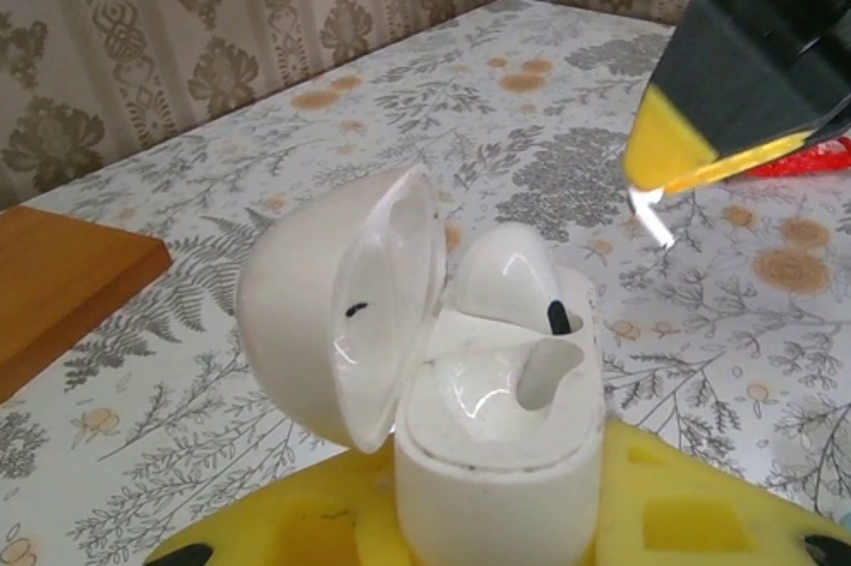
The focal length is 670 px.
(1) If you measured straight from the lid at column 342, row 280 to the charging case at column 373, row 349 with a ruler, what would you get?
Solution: 0.4 inches.
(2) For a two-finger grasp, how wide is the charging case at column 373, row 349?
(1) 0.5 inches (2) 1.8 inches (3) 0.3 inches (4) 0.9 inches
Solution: 2
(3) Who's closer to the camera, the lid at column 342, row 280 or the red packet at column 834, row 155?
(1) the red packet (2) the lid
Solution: 2
